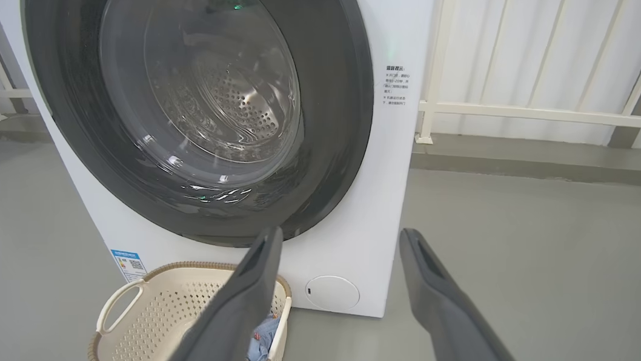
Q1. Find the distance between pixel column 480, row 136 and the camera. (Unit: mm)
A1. It's about 1309 mm away.

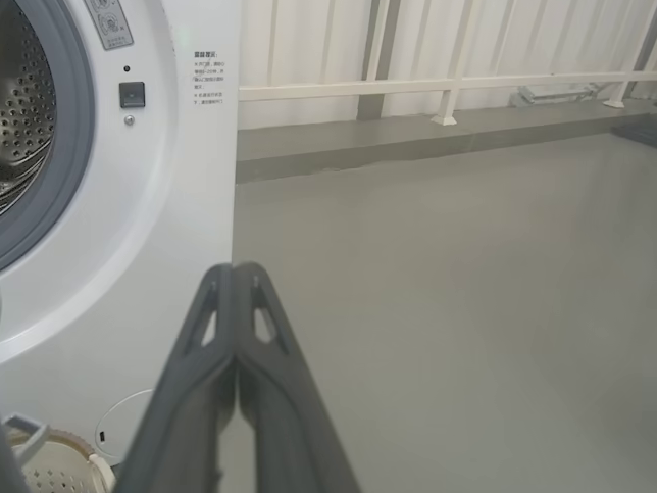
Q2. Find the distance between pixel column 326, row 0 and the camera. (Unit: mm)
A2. It's about 1410 mm away.

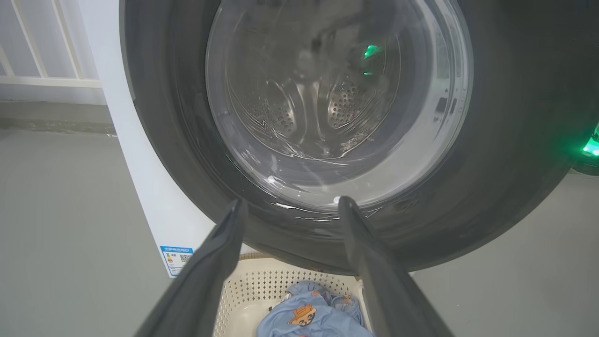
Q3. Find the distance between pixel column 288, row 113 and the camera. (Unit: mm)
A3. It's about 370 mm away.

